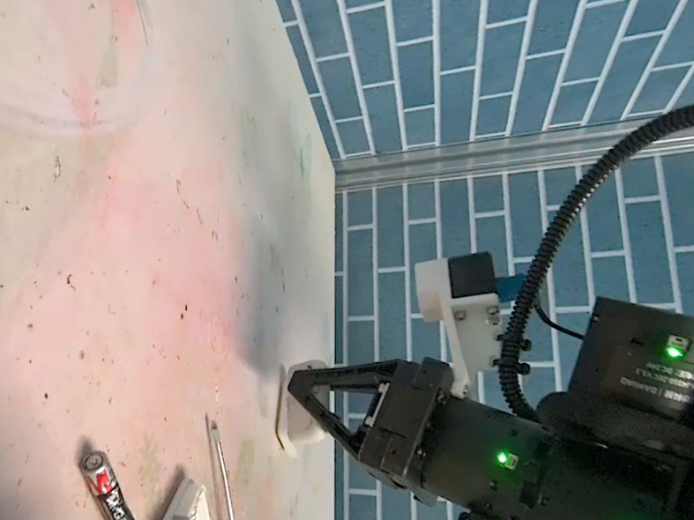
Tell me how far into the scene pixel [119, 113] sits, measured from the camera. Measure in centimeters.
24.0

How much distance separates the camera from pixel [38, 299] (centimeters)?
17.5

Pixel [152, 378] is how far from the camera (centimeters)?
25.6

